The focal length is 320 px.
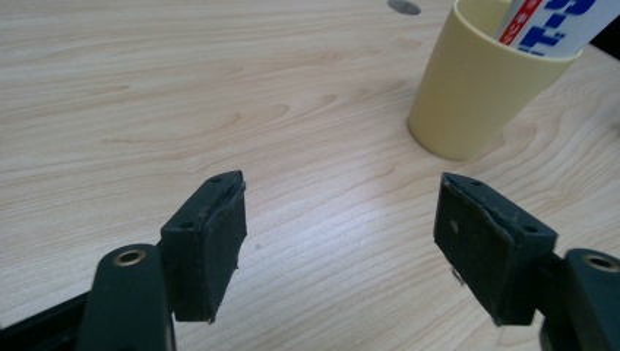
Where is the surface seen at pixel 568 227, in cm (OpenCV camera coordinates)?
(19.9, 4.0, 24.3)

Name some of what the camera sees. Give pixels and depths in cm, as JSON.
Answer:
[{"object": "yellow cup", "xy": [474, 88], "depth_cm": 21.3}, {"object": "tube", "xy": [556, 24], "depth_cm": 18.3}]

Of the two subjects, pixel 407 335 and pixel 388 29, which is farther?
pixel 388 29

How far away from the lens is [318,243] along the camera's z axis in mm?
201

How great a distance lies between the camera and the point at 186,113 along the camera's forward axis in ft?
0.824

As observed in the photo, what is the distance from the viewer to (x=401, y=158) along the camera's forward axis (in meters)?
0.259

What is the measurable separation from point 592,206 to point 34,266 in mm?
391

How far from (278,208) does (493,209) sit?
0.151 meters

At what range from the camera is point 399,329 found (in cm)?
17.6

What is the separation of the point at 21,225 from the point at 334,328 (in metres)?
0.183

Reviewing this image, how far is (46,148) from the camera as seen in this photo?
210 mm

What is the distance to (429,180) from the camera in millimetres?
249

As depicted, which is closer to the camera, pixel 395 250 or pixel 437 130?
pixel 395 250

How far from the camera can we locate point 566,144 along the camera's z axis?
0.310 metres

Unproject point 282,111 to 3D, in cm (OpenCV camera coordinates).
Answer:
(-2.3, -5.5, 27.1)

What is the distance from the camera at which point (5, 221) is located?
17.6cm

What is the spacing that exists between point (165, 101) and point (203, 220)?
21.8 cm
